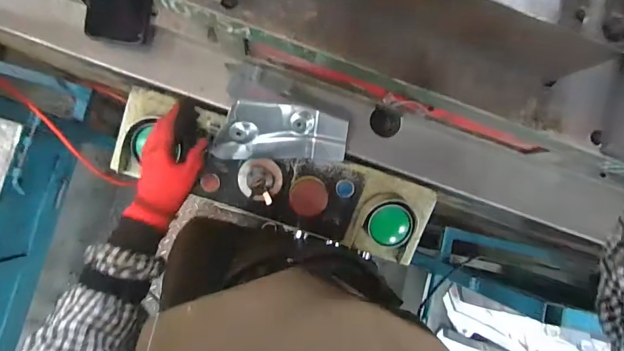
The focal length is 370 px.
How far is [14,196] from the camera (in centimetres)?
77.1

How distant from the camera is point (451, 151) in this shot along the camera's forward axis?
0.609 m

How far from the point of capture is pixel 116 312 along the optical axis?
378 millimetres

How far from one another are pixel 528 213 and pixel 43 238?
105.4 centimetres

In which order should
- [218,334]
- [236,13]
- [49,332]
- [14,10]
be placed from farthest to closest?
[14,10] > [236,13] > [49,332] > [218,334]

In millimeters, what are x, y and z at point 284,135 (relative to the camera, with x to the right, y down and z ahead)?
(-41, -61, 564)

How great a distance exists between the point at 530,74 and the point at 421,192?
23.5cm

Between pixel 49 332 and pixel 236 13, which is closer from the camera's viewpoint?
pixel 49 332

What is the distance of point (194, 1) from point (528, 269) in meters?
0.934

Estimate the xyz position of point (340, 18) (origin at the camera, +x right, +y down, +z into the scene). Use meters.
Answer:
(0.034, -0.188, 0.444)

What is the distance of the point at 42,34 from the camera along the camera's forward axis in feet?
1.800

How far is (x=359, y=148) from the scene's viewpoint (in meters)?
0.583

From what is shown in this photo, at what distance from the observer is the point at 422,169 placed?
2.007 feet

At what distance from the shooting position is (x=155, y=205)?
1.432ft

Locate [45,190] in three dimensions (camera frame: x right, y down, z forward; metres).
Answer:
(-0.621, 0.034, 0.866)

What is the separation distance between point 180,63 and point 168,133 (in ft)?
0.530

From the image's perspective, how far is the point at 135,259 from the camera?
0.395 m

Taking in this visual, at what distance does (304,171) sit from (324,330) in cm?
33.9

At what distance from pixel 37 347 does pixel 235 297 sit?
0.697ft

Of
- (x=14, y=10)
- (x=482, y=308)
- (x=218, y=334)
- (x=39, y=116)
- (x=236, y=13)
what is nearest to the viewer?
(x=218, y=334)

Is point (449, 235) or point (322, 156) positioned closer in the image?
point (322, 156)

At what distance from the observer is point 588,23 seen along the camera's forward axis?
36.3 cm

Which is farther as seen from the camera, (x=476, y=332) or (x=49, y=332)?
(x=476, y=332)
